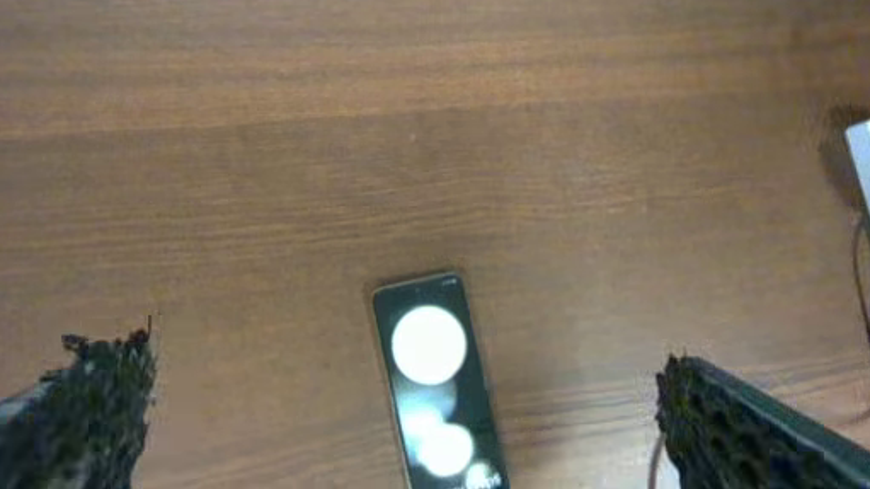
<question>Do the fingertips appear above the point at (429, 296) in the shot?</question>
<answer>no</answer>
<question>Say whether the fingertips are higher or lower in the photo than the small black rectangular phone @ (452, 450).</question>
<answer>higher</answer>
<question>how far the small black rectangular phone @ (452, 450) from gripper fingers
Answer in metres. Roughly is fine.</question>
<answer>~0.34 meters</answer>
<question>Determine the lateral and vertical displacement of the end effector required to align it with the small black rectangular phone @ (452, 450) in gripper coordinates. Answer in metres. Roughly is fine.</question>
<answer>0.03 meters right / 0.28 meters down</answer>
